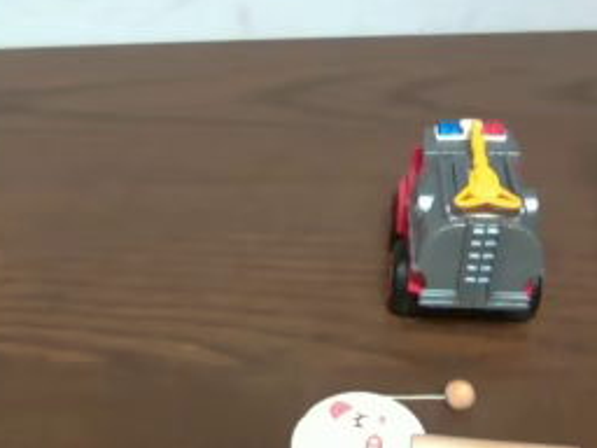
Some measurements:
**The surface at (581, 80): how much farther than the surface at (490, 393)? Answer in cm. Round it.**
~23 cm

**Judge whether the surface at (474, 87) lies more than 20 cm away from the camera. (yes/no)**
Yes

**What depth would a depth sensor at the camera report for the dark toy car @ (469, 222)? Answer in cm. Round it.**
~31 cm

